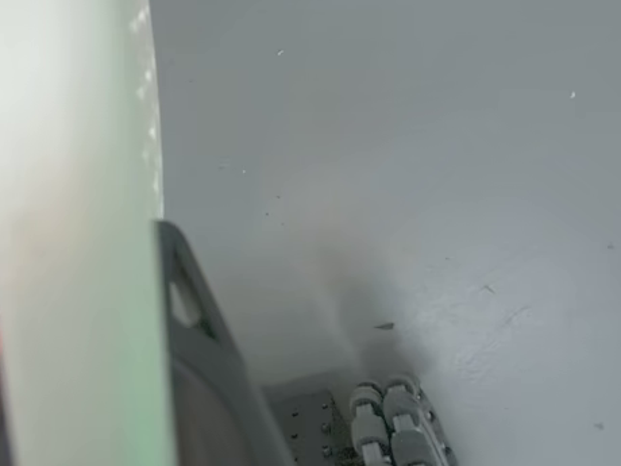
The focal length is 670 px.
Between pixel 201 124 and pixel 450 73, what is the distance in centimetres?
16.3

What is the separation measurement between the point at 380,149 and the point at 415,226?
2.37 inches

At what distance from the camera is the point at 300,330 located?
52.9 centimetres

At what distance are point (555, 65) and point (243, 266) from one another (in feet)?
0.78

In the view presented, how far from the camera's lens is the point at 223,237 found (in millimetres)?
502

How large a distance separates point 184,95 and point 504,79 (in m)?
0.20

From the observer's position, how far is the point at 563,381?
54.7cm

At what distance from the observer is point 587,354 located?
540 millimetres

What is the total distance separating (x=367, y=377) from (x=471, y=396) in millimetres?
73

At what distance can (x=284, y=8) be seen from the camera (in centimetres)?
45.2

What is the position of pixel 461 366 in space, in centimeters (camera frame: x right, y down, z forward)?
(10.3, 9.6, 54.1)

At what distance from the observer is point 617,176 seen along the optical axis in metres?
0.49

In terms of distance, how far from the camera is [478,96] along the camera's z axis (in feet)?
1.56

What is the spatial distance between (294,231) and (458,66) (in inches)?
5.95

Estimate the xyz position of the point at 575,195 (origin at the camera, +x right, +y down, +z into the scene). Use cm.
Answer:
(16.5, -2.6, 49.8)

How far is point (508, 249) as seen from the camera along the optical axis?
1.677 ft

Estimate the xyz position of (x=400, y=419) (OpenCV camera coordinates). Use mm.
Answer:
(58, 128, 507)

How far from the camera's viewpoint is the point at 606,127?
1.585 feet
